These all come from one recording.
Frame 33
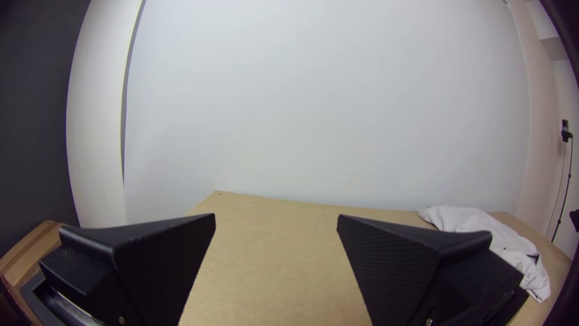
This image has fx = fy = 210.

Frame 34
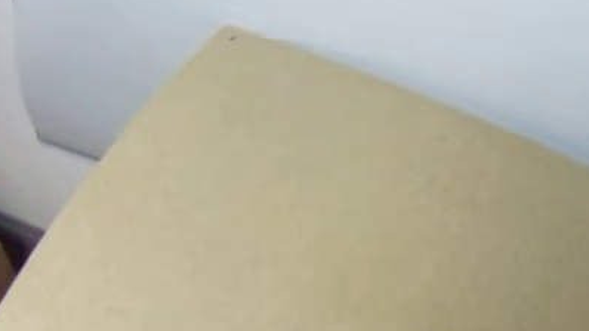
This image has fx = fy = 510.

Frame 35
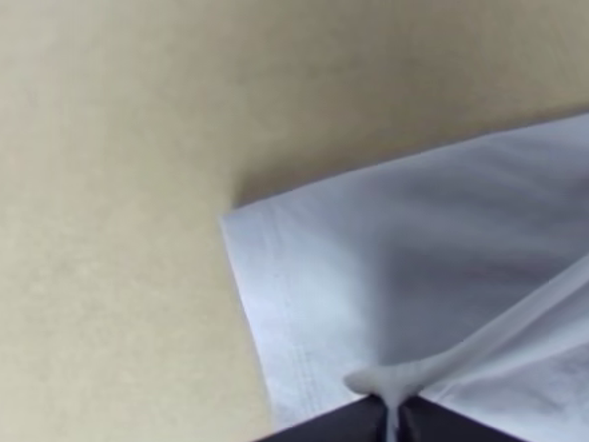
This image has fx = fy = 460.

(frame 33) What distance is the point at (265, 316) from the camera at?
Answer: I'd estimate 194 millimetres.
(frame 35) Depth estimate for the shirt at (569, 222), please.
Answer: About 180 millimetres.
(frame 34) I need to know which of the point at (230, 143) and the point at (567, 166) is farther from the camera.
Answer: The point at (567, 166) is more distant.
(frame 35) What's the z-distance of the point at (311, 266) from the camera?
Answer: It's about 176 millimetres away.
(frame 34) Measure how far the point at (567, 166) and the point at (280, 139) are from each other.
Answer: Around 365 millimetres, point to point.
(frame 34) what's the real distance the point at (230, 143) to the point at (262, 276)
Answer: My estimate is 154 millimetres.
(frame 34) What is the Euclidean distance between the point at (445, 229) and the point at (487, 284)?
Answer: 68 millimetres or so.
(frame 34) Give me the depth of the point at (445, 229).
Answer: 476 millimetres, roughly.
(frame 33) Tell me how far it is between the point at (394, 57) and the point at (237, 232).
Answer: Roughly 630 millimetres.
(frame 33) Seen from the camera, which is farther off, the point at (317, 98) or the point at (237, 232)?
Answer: Farther: the point at (317, 98)
